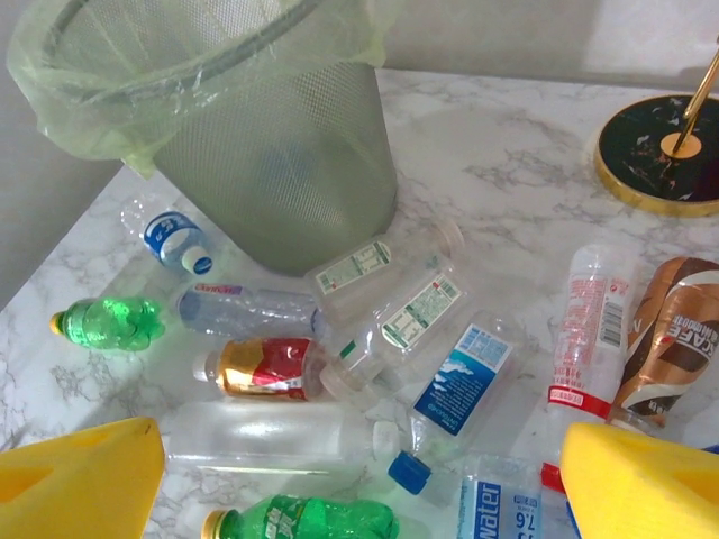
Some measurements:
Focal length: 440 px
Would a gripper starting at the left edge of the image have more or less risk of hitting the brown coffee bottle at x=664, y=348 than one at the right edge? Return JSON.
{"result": "less"}
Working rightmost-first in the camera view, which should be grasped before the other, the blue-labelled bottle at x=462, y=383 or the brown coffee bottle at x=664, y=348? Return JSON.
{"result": "the brown coffee bottle"}
